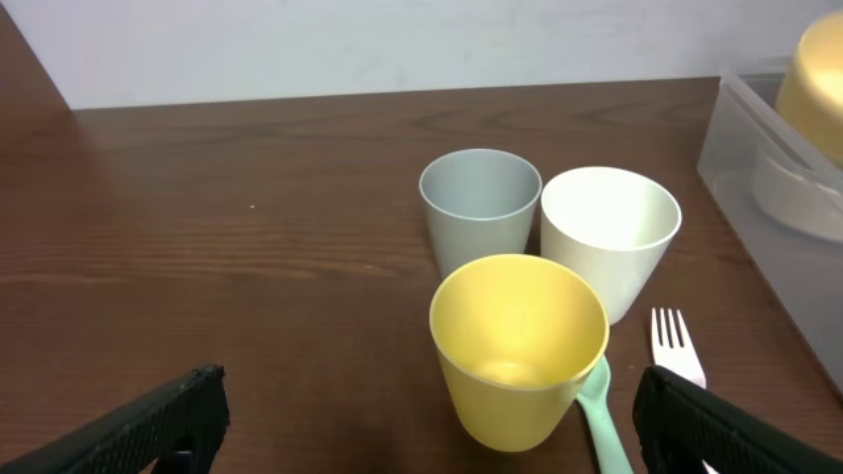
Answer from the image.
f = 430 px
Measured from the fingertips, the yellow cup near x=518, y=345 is seventeen centimetres away.
